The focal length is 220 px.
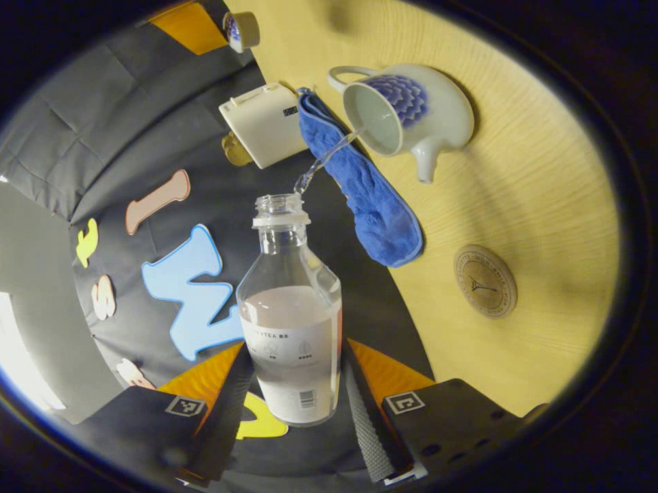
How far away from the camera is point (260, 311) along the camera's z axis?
3.72 inches

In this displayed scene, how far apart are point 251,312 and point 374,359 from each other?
0.070m

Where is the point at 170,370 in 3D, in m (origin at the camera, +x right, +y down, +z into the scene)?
(-0.531, 0.509, 0.498)

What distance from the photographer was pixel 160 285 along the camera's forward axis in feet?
1.776

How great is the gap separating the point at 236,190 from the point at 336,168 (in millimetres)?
261

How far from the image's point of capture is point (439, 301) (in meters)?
0.335

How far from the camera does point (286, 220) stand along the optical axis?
10.2cm

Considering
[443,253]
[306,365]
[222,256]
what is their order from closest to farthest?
[306,365] → [443,253] → [222,256]

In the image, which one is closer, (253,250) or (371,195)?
(371,195)

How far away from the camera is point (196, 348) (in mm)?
517

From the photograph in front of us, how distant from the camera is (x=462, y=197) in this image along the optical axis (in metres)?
0.176

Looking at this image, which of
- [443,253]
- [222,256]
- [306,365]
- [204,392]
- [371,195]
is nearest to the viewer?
[204,392]

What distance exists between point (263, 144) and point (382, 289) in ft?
1.595

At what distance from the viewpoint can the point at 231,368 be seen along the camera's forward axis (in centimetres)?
8.6

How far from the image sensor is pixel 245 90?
1.296 feet

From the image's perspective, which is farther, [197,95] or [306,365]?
[197,95]

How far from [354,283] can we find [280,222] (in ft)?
1.627

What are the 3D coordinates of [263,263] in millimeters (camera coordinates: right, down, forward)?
(-32, 10, 105)

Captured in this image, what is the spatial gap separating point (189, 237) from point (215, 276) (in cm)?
14.4

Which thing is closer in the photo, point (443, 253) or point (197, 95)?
point (443, 253)

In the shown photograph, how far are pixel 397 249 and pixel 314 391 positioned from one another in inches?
11.29

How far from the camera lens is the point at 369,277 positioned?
1.887 feet

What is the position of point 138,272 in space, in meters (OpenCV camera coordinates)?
(-0.632, 0.099, 0.525)
